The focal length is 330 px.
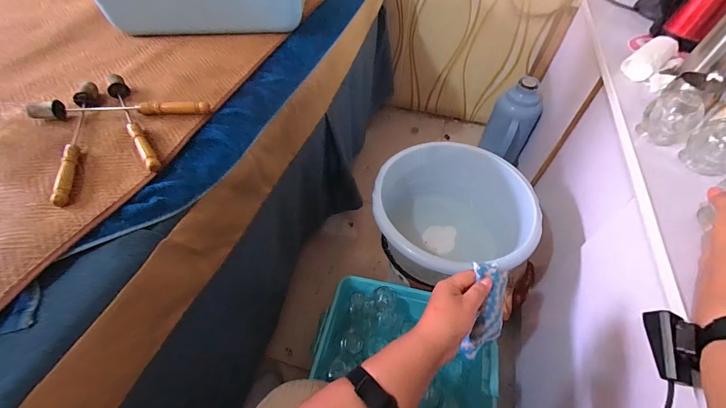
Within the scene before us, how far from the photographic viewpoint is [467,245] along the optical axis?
871 millimetres

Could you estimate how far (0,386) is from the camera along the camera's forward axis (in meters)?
0.29

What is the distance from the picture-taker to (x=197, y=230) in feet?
1.50

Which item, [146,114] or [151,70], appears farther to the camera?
[151,70]

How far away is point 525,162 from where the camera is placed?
1159 mm

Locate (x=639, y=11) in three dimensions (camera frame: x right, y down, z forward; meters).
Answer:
(0.731, -0.509, 0.873)

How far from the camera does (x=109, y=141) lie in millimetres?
464

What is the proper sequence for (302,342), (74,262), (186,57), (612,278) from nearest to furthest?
1. (74,262)
2. (612,278)
3. (186,57)
4. (302,342)

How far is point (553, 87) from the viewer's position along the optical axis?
1039 millimetres

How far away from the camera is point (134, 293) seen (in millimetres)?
379

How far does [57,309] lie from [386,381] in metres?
0.35

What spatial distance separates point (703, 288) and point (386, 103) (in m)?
1.24

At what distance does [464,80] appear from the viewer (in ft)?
4.45

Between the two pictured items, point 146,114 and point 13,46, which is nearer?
point 146,114

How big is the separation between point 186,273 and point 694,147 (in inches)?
30.81

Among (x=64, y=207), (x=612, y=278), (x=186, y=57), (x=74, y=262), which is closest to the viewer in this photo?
(x=74, y=262)

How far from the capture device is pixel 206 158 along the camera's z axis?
0.48 meters

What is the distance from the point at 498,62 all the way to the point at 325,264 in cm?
99.8

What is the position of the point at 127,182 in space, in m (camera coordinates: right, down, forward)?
(-0.304, -0.028, 0.425)

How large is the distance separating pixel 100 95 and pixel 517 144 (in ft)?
3.68

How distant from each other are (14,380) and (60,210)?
0.18 metres

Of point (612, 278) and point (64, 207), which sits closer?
point (64, 207)

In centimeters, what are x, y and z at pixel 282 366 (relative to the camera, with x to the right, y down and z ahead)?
(-21.8, 43.9, 89.5)
